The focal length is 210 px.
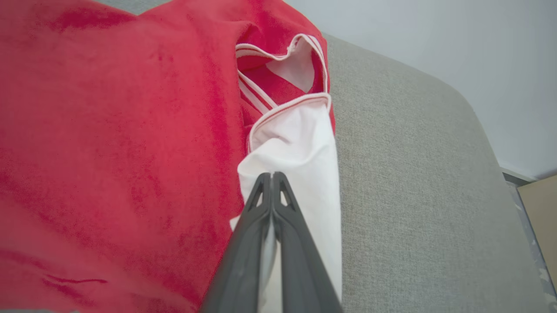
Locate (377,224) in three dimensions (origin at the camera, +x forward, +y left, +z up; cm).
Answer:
(18.6, -8.6, -4.6)

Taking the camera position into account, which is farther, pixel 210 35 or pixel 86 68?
pixel 210 35

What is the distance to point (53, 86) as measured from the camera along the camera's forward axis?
13.0cm

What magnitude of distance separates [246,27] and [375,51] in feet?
1.414

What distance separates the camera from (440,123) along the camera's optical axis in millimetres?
292

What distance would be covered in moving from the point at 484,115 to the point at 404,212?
67.4 cm

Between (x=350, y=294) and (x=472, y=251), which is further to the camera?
(x=472, y=251)

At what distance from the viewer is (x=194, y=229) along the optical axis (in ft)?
0.440

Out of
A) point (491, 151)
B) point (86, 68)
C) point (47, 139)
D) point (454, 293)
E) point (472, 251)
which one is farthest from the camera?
point (491, 151)

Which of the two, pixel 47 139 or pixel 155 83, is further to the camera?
pixel 155 83

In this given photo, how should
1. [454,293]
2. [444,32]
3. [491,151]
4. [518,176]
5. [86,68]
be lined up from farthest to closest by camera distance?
[518,176], [444,32], [491,151], [454,293], [86,68]

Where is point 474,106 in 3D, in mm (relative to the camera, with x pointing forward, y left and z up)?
(590, -561, 190)

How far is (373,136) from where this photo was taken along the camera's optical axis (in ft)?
0.753

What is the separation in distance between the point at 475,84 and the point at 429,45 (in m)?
0.192

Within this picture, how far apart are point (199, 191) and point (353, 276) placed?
0.435 feet

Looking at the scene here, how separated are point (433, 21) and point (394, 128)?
0.380 m

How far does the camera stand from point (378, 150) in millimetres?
223

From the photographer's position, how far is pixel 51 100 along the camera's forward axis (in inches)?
4.96

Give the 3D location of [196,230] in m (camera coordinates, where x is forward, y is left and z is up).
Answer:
(0.134, 0.052, -0.036)

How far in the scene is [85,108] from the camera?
13.5cm

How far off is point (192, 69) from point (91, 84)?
7.2 cm

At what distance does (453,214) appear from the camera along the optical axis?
0.220 m

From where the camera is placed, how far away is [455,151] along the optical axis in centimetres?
27.2
